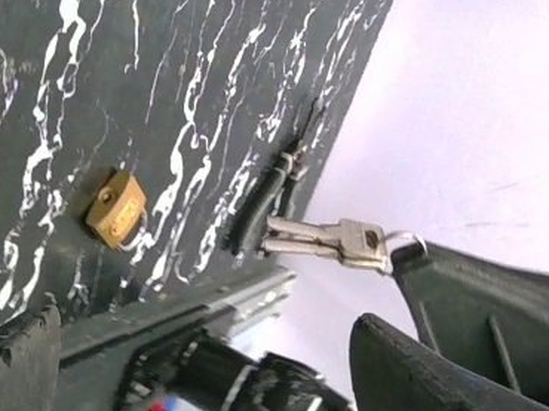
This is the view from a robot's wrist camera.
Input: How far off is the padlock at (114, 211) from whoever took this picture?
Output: 0.349 m
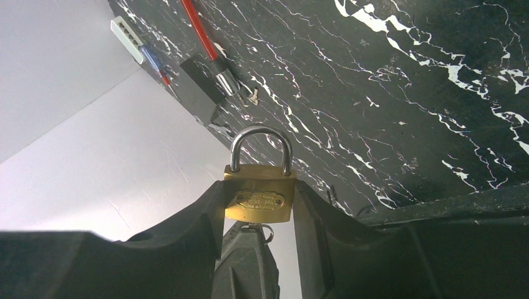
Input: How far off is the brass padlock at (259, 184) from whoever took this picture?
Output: 0.137 m
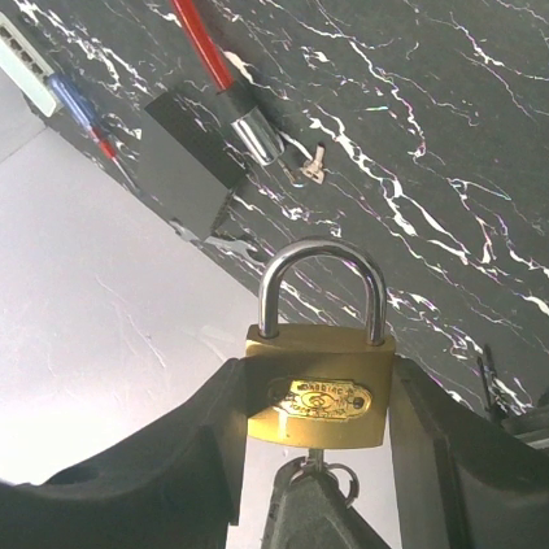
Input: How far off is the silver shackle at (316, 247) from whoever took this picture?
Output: 0.127 m
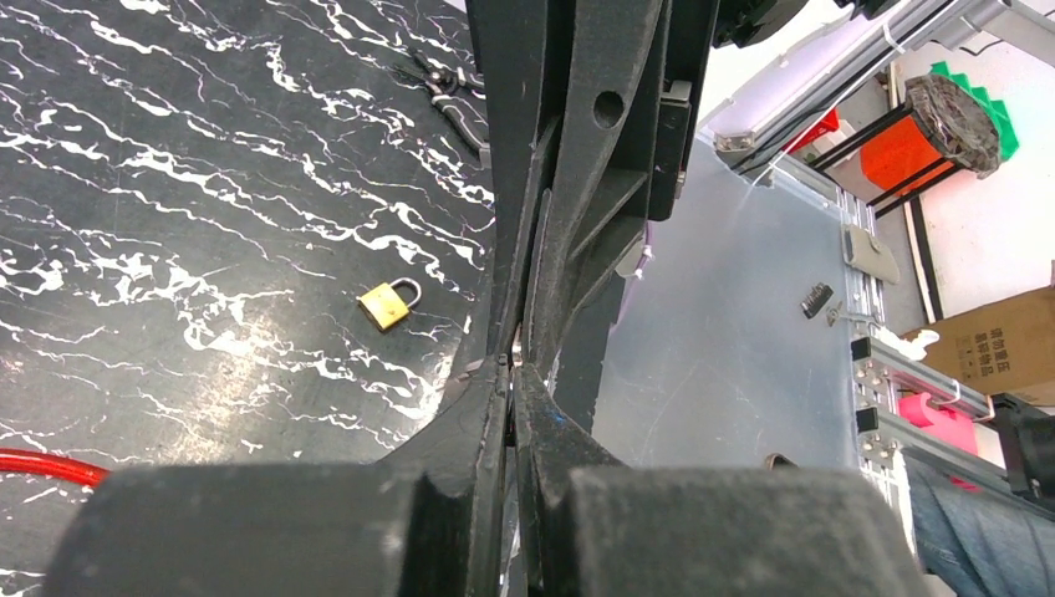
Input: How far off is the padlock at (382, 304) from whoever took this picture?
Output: 0.492 m
